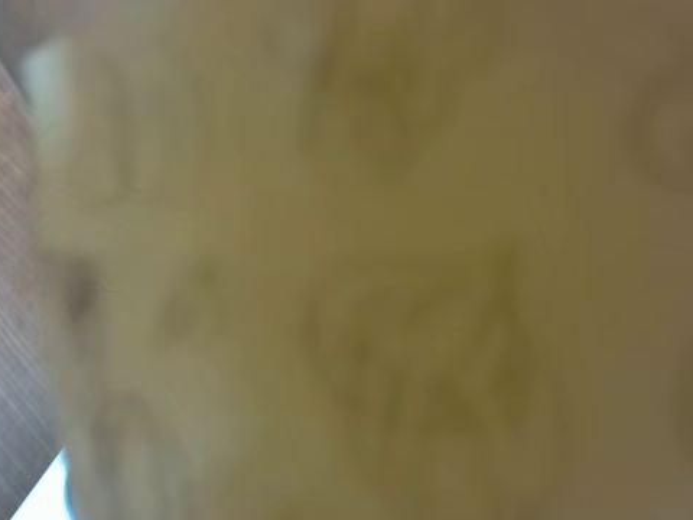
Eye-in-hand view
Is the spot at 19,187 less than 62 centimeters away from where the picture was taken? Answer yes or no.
Yes

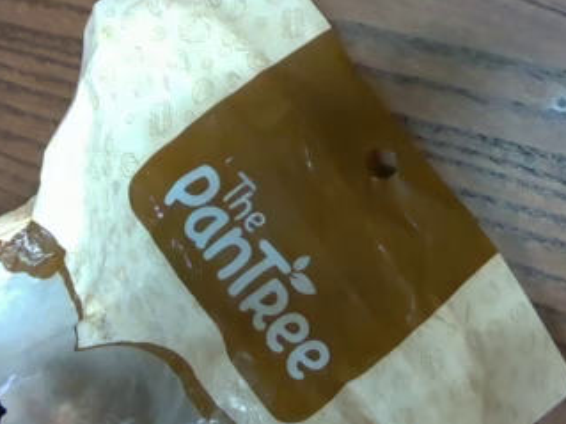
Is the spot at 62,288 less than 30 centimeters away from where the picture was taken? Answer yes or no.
Yes

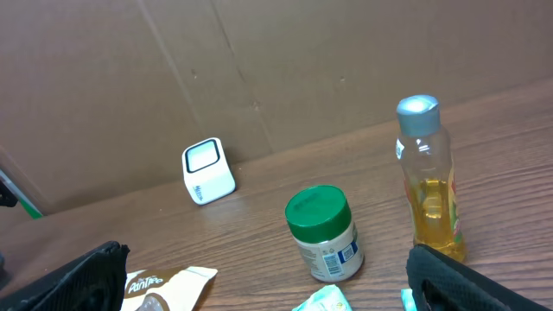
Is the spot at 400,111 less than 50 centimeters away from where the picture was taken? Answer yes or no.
Yes

